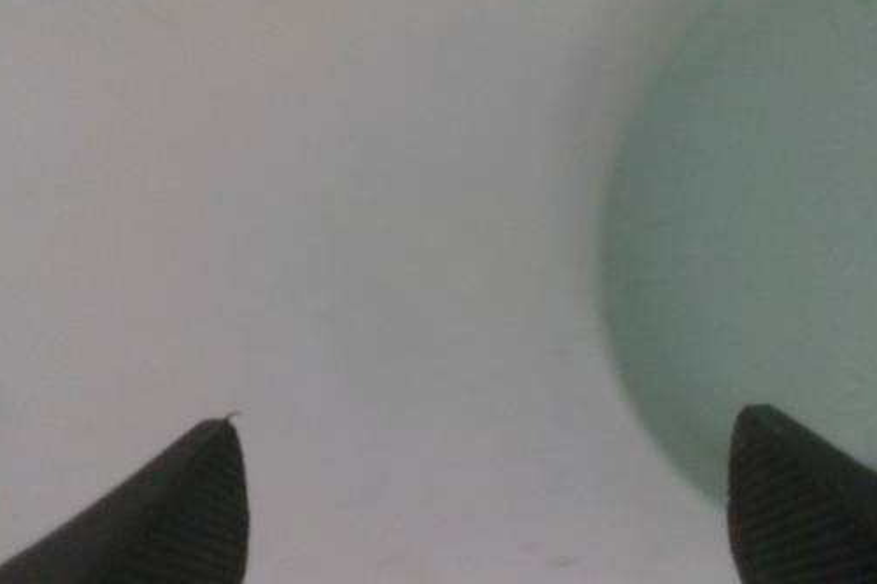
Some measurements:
Tell me how much farther the gripper must advance to line up with the mint green bowl at (830, 216). (in centimeters) Number only.
Answer:
12.9
Should the TCP slide left or right to align with the mint green bowl at (830, 216)?
Answer:
right
